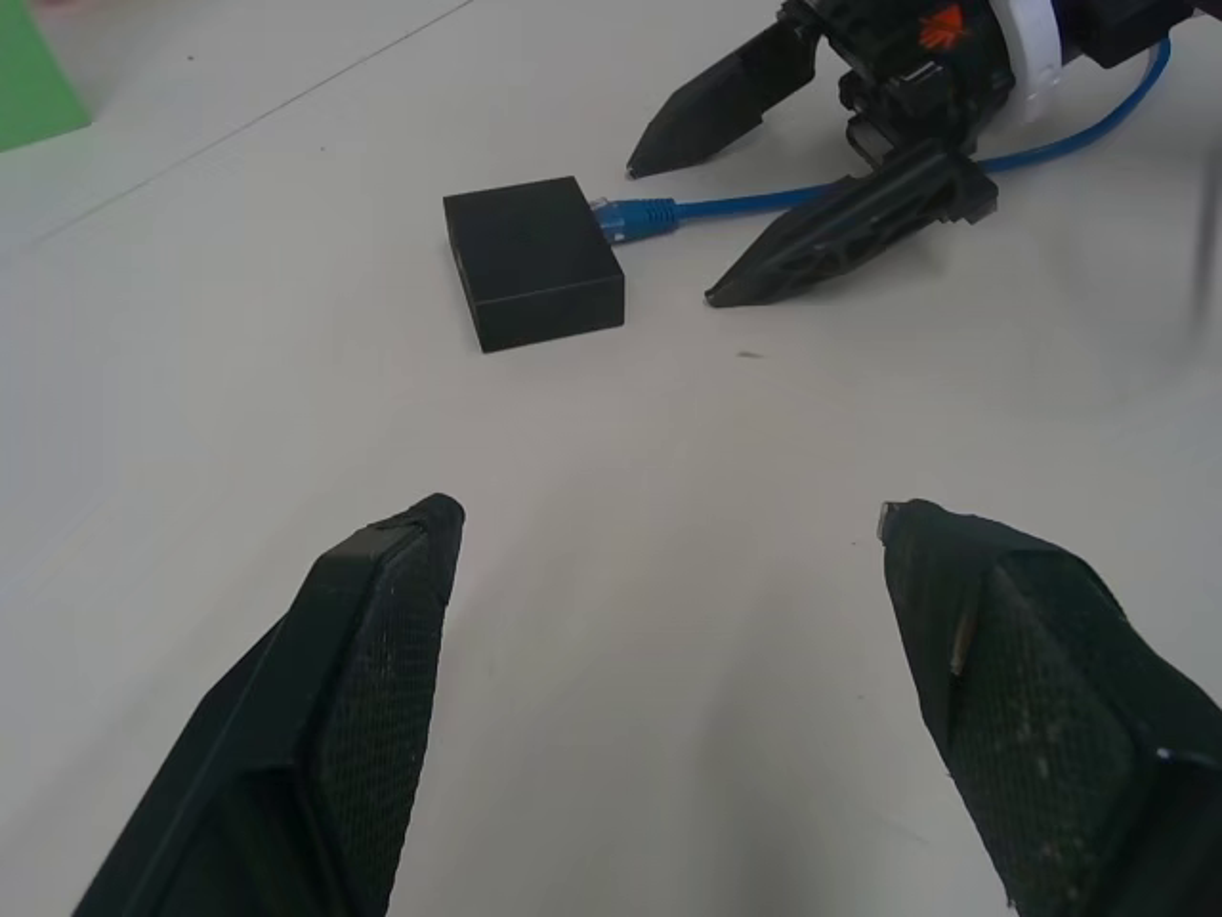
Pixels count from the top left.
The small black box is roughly 1.7 in across.
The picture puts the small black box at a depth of 8.3 in.
